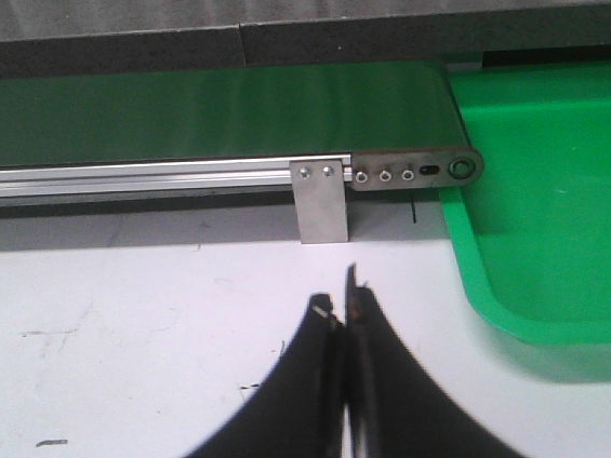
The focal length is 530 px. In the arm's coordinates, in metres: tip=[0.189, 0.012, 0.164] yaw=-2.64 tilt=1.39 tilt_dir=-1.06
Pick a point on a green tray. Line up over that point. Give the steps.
Green tray: at (568, 228)
Going straight down, the gripper lands: below the image
Gap right in the image ≈ 0.142 m
Gap up in the image ≈ 0.212 m
Image right, in the arm's axes = (cos(yaw), sin(yaw)) = (cos(-2.64), sin(-2.64)) = (-0.877, -0.481)
Image up, in the arm's axes = (-sin(yaw), cos(yaw)) = (0.481, -0.877)
Move = gap right × image right + gap up × image up = 0.142 × (-0.877, -0.481) + 0.212 × (0.481, -0.877) = (-0.023, -0.254) m
New position = tip + move = (0.189, 0.012) + (-0.023, -0.254) = (0.166, -0.242) m
Distance to move = √((-0.023)² + (-0.254)²) = 0.255 m
Already lined up (within 0.02 m)? 0.255 ≥ 0.02, so no
